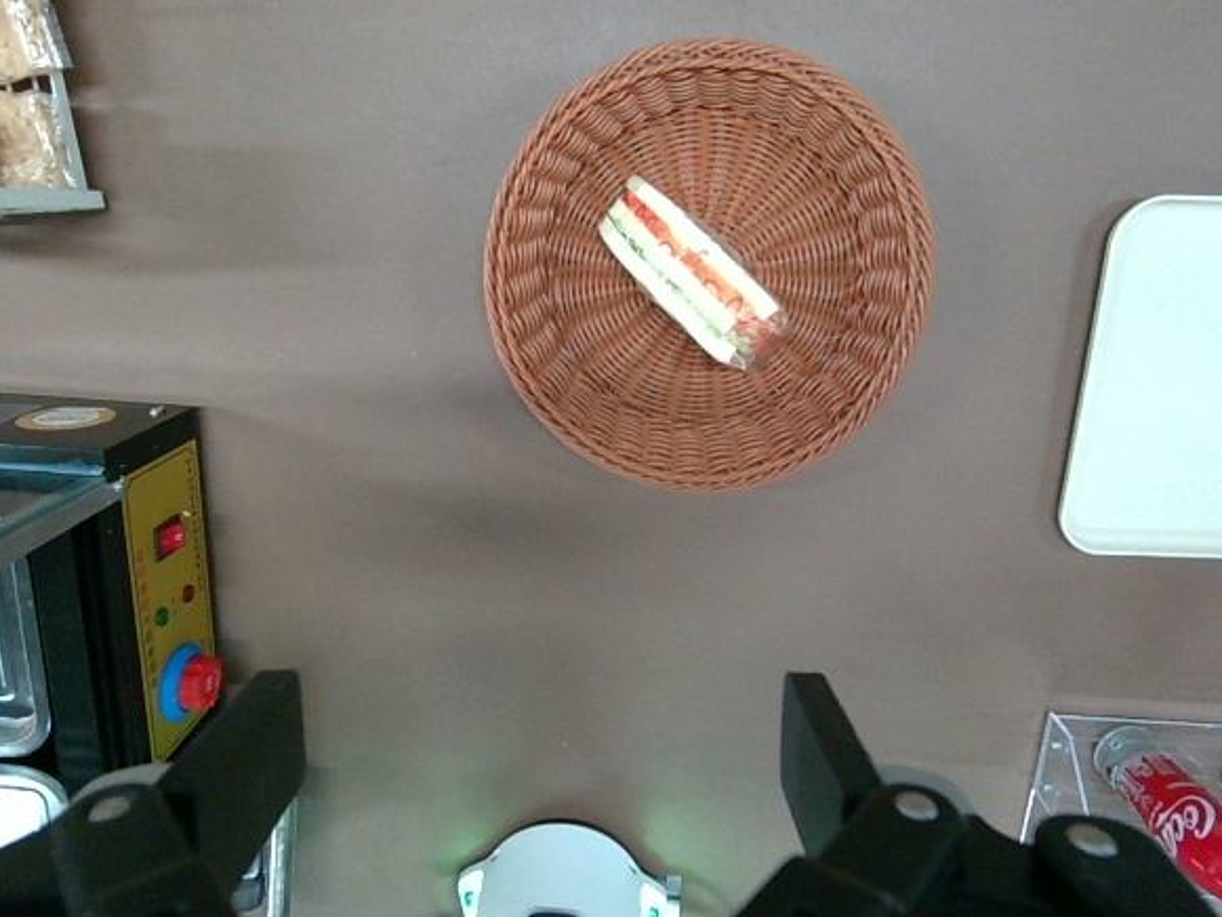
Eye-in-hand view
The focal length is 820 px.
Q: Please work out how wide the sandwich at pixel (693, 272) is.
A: approximately 52 millimetres
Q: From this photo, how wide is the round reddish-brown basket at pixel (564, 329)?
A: approximately 293 millimetres
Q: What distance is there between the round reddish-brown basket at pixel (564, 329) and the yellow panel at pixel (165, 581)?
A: approximately 346 millimetres
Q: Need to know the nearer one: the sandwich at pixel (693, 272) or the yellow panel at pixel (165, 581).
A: the sandwich
